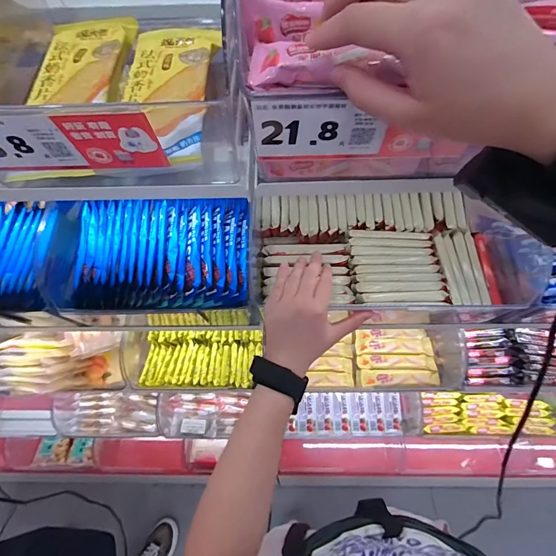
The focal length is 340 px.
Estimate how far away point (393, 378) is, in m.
0.64
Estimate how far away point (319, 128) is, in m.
0.25
